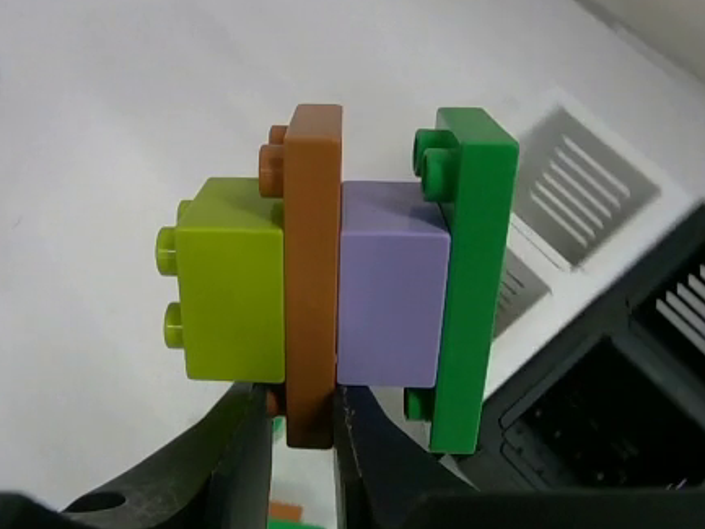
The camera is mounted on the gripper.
In terms of distance to the camera, between the point at x=396, y=161 and the green plate at x=466, y=280 the larger belongs to the point at x=396, y=161.
Looking through the camera, the thin brown plate at x=313, y=272 is about 11 cm away.
Relative to the camera, the lime brick at x=230, y=280 sits at a depth of 12 cm.
